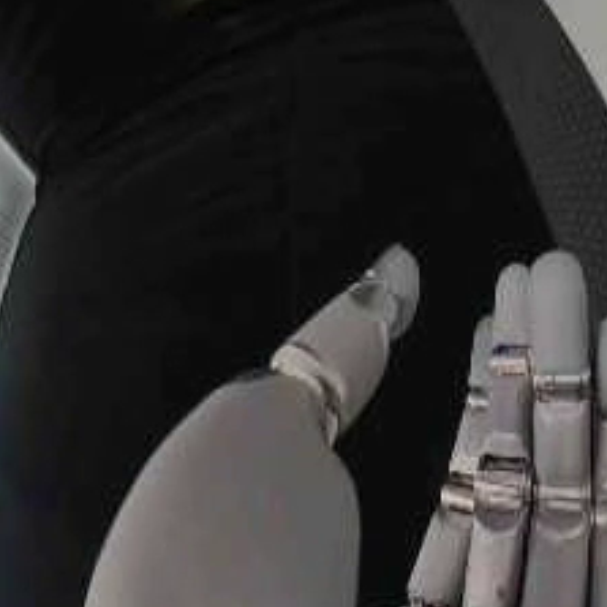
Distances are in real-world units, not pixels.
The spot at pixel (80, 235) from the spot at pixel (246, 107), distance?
About 0.72 metres
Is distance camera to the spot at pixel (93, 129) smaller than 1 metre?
No
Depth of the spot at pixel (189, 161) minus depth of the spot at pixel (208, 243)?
About 0.23 metres
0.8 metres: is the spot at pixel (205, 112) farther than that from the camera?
Yes
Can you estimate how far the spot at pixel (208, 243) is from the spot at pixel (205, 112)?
About 0.58 metres
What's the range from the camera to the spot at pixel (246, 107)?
About 1.36 metres
